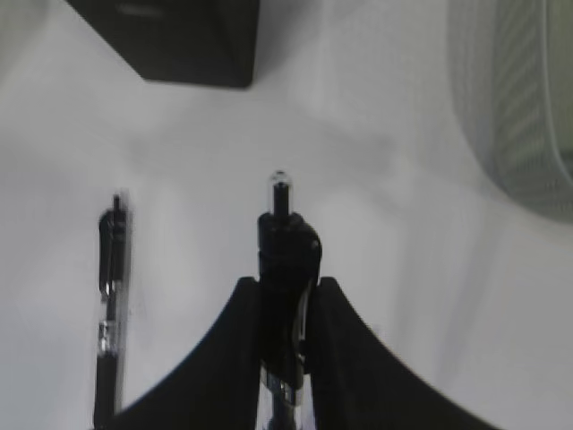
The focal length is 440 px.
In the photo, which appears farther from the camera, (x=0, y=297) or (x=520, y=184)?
(x=0, y=297)

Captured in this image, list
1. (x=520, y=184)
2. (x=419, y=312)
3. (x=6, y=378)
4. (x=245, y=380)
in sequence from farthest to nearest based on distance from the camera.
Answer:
(x=6, y=378) > (x=419, y=312) > (x=520, y=184) > (x=245, y=380)

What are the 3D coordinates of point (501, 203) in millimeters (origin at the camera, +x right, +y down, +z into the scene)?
(127, 3, 263)

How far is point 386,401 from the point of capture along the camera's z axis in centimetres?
6.5

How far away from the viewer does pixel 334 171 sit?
0.907ft

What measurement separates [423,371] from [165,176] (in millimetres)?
197

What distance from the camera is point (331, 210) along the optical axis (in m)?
0.273

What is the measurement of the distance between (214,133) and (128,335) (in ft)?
0.453

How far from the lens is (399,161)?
273 millimetres

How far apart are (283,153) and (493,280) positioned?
147 millimetres

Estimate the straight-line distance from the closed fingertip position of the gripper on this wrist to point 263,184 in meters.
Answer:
0.163

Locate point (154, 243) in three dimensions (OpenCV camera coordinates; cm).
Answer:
(-8.5, 2.9, 28.0)

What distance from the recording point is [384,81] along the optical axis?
0.917 ft

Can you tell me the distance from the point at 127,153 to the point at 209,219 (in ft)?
0.233

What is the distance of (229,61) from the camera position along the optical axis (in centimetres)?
24.4

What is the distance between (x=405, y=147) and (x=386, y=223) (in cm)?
4.9

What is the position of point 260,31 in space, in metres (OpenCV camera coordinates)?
(-0.018, -0.110, 0.291)

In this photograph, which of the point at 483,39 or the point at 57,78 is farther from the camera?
the point at 57,78

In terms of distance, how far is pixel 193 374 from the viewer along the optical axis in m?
0.074

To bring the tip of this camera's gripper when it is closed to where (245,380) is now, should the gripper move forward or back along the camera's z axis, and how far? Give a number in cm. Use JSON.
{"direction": "back", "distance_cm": 4.7}

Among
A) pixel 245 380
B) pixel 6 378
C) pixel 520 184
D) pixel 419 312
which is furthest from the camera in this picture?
pixel 6 378

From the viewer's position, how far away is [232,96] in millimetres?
289

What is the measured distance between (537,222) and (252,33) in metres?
0.203

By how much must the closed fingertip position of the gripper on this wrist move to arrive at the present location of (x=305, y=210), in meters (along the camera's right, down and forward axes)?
(0.012, -0.018, 0.154)

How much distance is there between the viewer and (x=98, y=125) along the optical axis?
0.967 feet

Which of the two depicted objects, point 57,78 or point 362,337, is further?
point 57,78

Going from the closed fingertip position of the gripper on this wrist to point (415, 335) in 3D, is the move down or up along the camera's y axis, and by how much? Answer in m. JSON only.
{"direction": "down", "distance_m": 0.054}
